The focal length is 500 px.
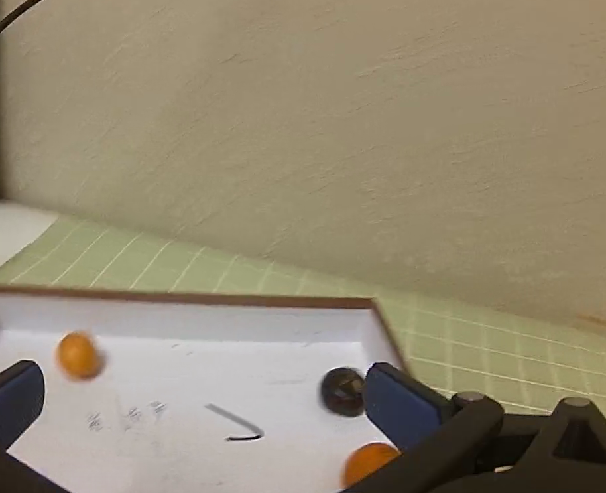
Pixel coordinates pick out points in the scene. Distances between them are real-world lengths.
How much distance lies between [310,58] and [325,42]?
22mm

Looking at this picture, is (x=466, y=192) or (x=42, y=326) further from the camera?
(x=466, y=192)

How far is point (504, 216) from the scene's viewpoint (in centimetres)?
48.0

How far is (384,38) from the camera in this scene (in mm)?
432

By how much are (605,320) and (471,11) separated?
1.200 ft

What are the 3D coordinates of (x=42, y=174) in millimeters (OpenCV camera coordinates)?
(-326, -93, 559)

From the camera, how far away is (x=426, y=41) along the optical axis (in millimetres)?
425

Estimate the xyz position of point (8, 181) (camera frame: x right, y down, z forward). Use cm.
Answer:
(-38.9, -8.9, 57.3)

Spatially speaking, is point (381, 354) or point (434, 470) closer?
point (434, 470)

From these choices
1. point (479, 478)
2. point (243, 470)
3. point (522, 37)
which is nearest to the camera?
point (479, 478)

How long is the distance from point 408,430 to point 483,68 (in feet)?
1.317

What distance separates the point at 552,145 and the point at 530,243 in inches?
4.08

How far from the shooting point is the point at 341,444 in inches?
12.41

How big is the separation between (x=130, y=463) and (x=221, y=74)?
36.9 cm

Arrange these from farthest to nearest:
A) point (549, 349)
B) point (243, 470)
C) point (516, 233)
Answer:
point (516, 233)
point (549, 349)
point (243, 470)

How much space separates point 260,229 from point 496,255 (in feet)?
0.845

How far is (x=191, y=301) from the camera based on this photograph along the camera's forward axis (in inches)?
14.75

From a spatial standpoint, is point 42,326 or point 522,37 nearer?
point 42,326

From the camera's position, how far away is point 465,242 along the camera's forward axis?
49.9 cm

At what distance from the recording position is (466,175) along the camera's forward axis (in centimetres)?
47.0

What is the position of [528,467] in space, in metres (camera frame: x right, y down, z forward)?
(0.038, 0.035, 0.069)

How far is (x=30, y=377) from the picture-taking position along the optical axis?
0.113 meters

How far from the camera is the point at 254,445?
0.303 m
